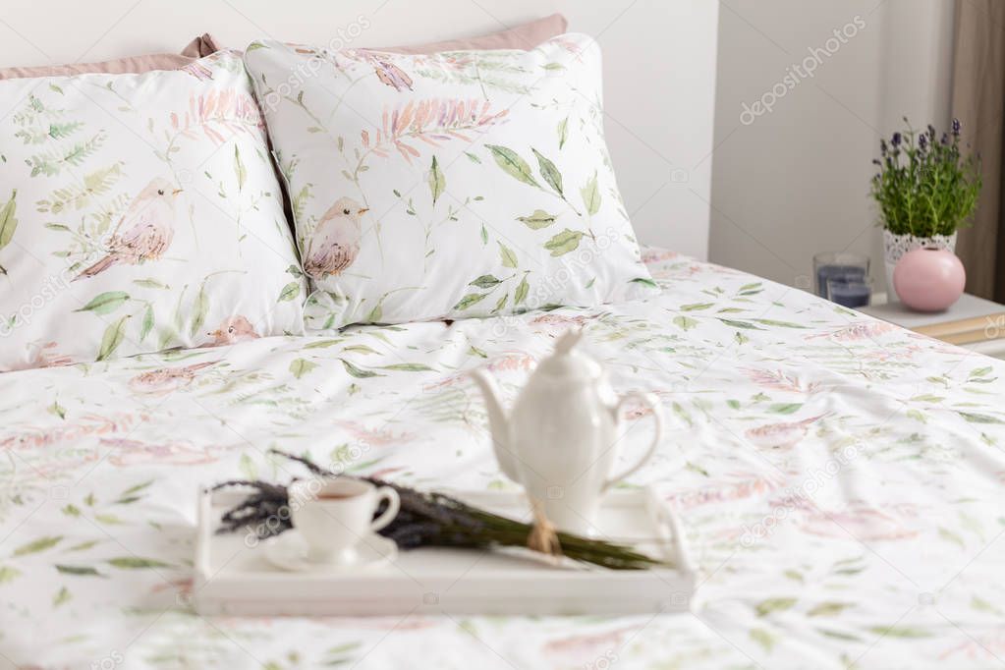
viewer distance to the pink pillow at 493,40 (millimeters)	3086
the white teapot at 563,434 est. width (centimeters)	20
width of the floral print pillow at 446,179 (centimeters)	58
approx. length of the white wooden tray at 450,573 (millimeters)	479
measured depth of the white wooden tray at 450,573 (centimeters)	166
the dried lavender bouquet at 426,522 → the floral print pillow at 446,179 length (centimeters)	99
